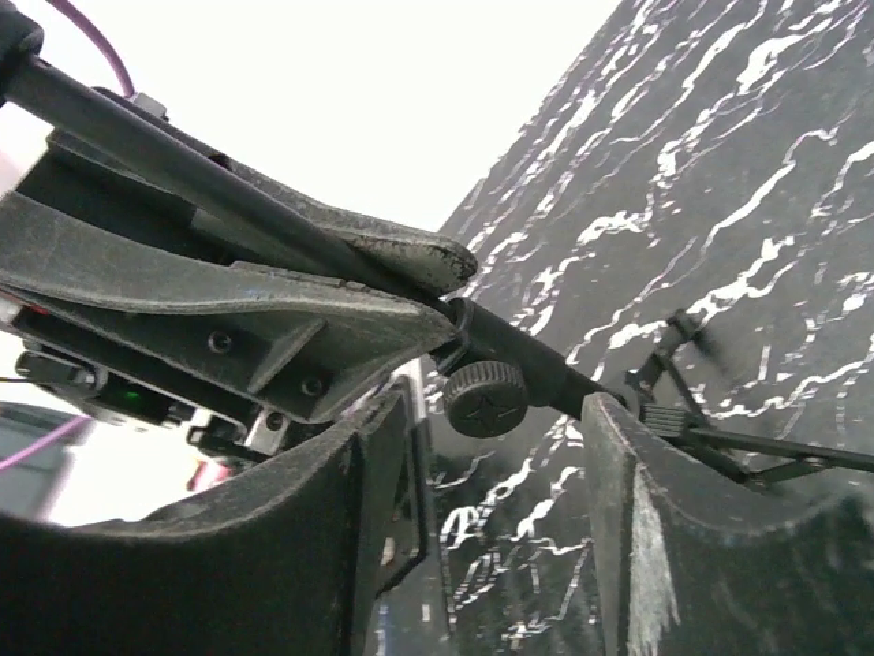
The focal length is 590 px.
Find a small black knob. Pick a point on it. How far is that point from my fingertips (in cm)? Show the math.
Where the fingertips would meet: pixel (490, 404), depth ≈ 14.9 cm
Small black knob: pixel (485, 392), depth ≈ 14.5 cm
Ahead = object depth − fingertip depth = 14.5 − 14.9 = -0.4 cm
Right of the fingertips ≈ -0.1 cm
Down from the fingertips ≈ -0.3 cm
Total distance = √(ahead² + right² + down²) = √((-0.4)² + (-0.1)² + (-0.3)²) = 0.5 cm
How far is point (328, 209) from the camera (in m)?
0.149
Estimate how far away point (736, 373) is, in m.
0.278
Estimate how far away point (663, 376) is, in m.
0.310
